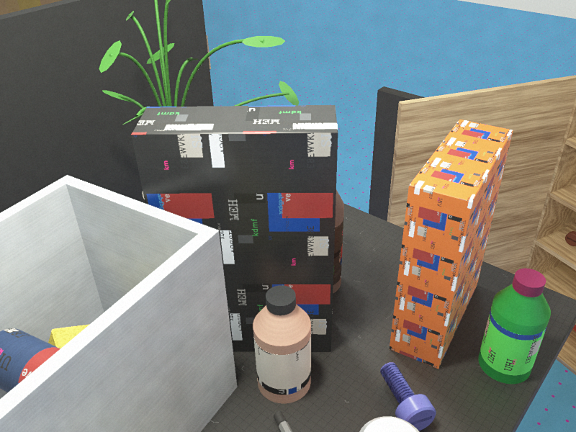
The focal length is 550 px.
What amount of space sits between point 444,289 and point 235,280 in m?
0.22

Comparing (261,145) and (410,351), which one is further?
(410,351)

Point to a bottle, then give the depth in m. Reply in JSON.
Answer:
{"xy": [282, 347], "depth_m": 0.555}

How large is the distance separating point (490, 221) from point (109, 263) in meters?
0.45

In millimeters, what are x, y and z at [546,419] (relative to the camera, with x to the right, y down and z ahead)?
(658, 517, 1411)

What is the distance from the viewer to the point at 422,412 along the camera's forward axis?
555 mm

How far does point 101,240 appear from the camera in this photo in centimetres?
59.2

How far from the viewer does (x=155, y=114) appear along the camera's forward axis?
53.6cm

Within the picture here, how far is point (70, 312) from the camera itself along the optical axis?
631 millimetres

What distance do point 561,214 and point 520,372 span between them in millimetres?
1028

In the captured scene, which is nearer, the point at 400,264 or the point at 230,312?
the point at 400,264

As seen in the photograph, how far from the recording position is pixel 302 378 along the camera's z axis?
59.4 cm

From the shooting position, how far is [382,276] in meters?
0.77

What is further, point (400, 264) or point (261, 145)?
point (400, 264)

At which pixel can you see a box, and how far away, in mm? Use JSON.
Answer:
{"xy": [252, 199], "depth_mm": 540}

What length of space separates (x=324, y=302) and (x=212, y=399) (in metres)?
0.16

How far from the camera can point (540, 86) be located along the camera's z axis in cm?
122.3

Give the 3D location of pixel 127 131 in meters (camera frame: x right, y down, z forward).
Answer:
(-0.265, -0.140, 0.916)

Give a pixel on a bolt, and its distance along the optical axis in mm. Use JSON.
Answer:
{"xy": [407, 402], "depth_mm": 563}

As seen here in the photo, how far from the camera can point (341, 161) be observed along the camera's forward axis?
98.94 inches
